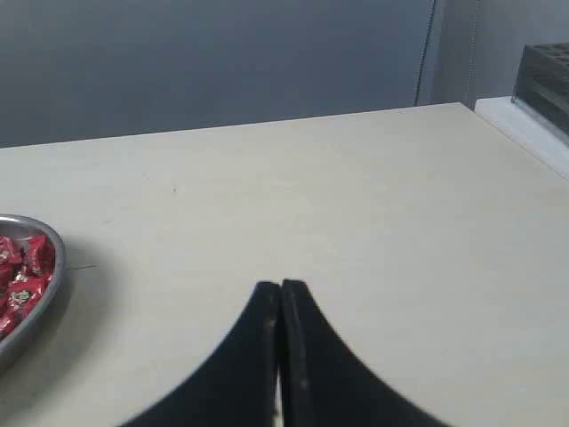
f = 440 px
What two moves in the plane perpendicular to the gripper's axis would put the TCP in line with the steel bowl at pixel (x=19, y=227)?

Left: 0.248 m / down: 0.105 m

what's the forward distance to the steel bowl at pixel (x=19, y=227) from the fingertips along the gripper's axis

Around 0.285 m

